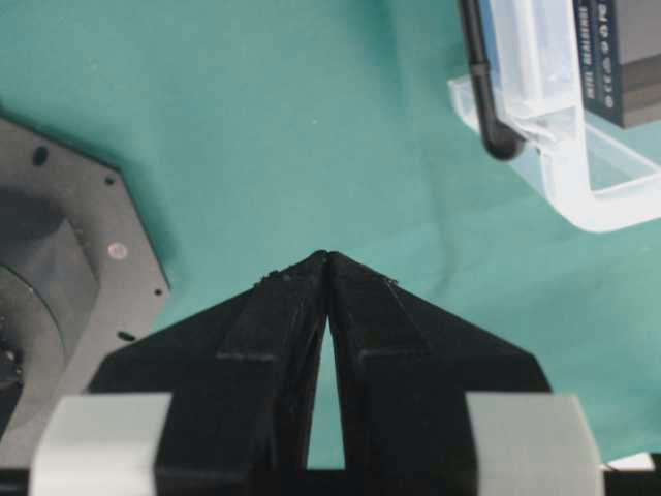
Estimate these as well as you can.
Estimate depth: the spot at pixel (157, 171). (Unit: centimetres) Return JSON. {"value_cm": 40.7}
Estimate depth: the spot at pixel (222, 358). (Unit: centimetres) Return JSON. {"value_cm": 9.4}
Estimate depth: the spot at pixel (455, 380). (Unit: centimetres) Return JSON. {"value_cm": 8.8}
